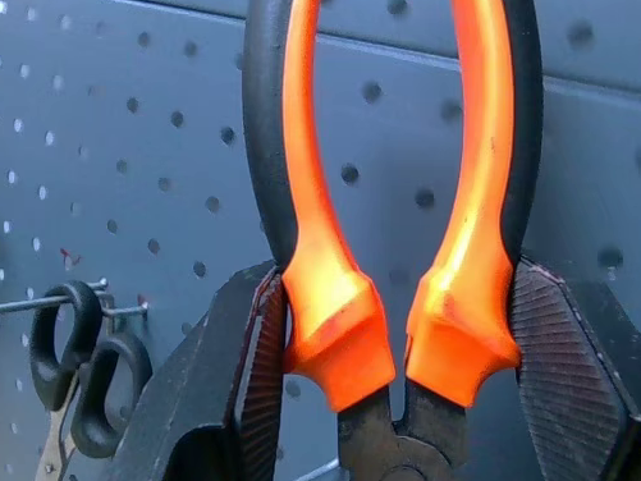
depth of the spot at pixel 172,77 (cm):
18.3
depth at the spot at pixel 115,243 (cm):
20.5
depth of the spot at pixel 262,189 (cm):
8.5
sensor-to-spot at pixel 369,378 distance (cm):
8.5
